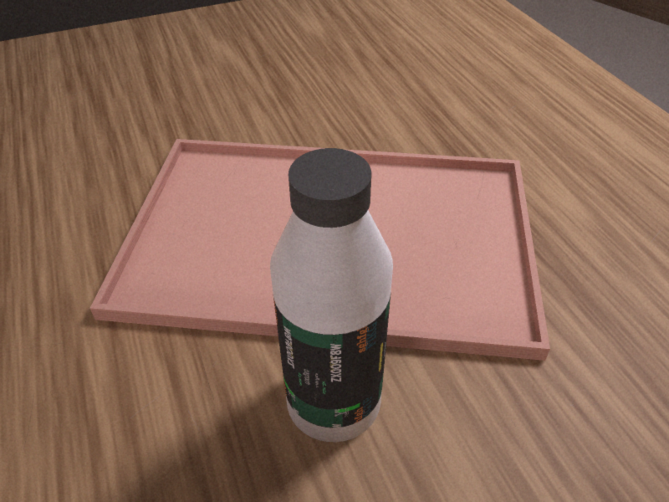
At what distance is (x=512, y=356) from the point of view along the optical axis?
343 millimetres

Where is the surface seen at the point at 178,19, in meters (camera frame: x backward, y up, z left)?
(-0.652, 0.251, 0.169)

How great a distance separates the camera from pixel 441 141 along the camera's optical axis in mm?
490

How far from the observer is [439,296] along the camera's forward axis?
371mm

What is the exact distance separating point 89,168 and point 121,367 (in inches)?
7.74

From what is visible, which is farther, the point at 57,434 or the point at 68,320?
the point at 68,320

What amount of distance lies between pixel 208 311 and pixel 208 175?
0.134 metres

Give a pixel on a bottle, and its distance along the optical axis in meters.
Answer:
(332, 297), 0.229 meters

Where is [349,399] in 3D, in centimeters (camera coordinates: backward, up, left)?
(-28.0, -6.9, -0.7)

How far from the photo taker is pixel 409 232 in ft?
1.351

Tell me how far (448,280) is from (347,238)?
0.175 metres

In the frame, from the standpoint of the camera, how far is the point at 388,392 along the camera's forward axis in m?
0.328

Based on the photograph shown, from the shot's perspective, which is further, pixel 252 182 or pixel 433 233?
pixel 252 182

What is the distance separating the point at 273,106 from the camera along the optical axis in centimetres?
52.9

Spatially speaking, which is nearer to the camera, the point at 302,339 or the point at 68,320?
the point at 302,339

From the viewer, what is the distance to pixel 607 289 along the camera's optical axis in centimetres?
37.8

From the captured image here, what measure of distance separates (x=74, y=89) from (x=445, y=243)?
0.375m

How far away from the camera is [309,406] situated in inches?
11.31
